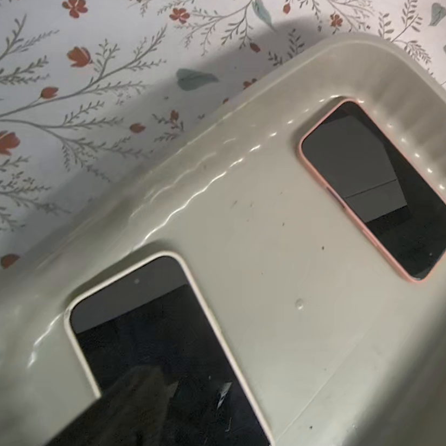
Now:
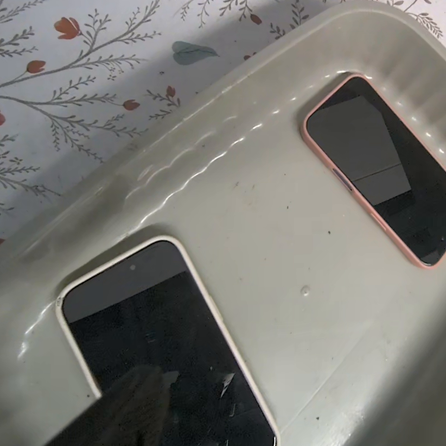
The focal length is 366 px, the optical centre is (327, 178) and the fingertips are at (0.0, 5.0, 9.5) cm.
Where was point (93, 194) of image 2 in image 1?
[102, 213]
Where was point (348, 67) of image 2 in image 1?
[341, 91]
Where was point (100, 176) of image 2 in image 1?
[109, 196]
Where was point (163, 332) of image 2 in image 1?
[164, 343]
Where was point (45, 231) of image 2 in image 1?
[57, 247]
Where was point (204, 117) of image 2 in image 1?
[206, 141]
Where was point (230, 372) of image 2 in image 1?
[227, 381]
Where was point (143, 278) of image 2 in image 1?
[146, 291]
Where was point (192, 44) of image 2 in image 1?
[195, 71]
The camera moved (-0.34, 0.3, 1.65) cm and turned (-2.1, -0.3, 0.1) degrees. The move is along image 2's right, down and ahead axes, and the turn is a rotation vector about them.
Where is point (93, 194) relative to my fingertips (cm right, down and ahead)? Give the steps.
In image 1: (102, 213)
Lens distortion: small, but non-square pixels can throw off triangulation
Depth by eye ≈ 18.4 cm
Right of the camera = (x - centre x) · depth / focal length = (93 - 327) · 18.4 / 366 = -11.8 cm
Down from the camera = (y - centre y) · depth / focal length = (194 - 178) · 18.4 / 366 = 0.8 cm
From the fingertips = (right, down, depth) - fingertips = (-11.8, 0.8, 18.4) - (0.0, 5.0, 9.5) = (-11.8, -4.2, 8.9) cm
Is that point where the fingertips would close? no
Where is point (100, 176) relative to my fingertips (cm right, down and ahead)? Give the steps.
In image 1: (109, 196)
Lens distortion: small
With the camera's turn undone = (109, 196) rotated by (2.1, 0.3, -0.1) degrees = (112, 183)
Shift in x = 112 - 100 = 12 px
Pixels from centre = 112 - 327 = -215 px
Depth = (focal length · move right - pixels from centre · move ahead) / shift = (366 · (-0.34) - (-215) · 1.65) / 12 = (-124.44 - (-354.75)) / 12 = 230.31 / 12 = 19.2 cm
Right of the camera = (x - centre x) · depth / focal length = (100 - 327) · 19.2 / 366 = -11.9 cm
Down from the camera = (y - centre y) · depth / focal length = (176 - 178) · 19.2 / 366 = -0.1 cm
From the fingertips = (right, down, depth) - fingertips = (-11.9, -0.1, 19.2) - (0.0, 5.0, 9.5) = (-11.9, -5.1, 9.7) cm
Is that point where the fingertips would close? no
